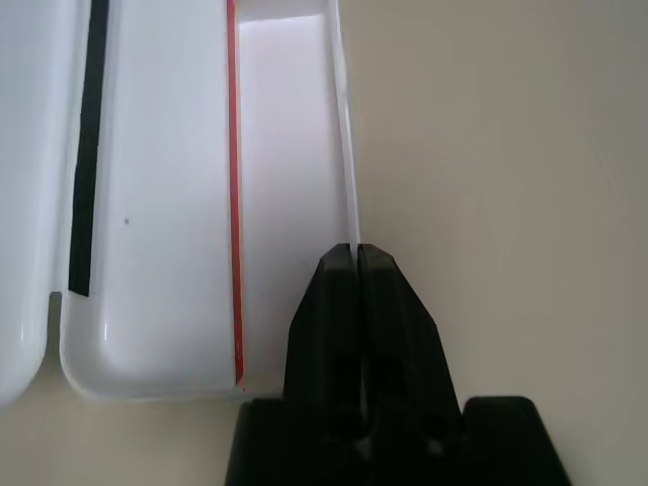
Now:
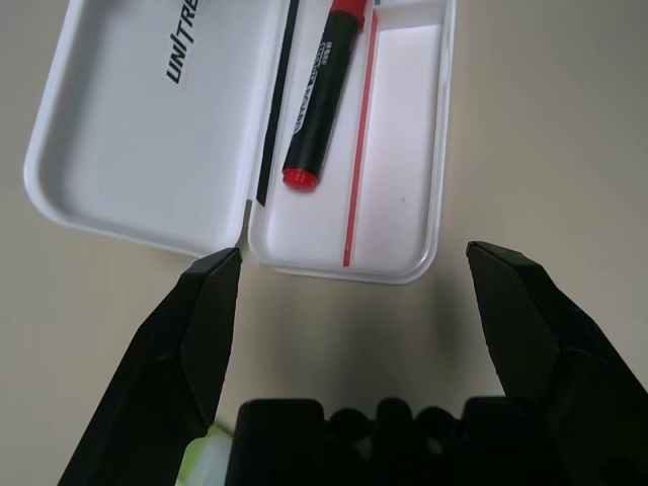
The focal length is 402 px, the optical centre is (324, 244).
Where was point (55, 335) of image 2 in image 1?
out of view
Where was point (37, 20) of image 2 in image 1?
out of view
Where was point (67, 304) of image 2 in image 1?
out of view
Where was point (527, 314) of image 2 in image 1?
on the gripper
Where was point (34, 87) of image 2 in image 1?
out of view
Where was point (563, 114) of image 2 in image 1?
out of view
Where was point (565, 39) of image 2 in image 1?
out of view
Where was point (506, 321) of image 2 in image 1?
on the gripper
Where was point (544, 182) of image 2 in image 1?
out of view
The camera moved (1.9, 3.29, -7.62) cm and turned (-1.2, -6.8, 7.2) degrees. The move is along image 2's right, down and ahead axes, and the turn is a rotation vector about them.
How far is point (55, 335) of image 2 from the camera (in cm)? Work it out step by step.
Match in image 1: out of view, so can't triangulate
Estimated depth ≈ 21.0 cm
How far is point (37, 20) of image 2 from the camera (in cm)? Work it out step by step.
Match in image 1: out of view, so can't triangulate
Estimated depth ≈ 27.4 cm
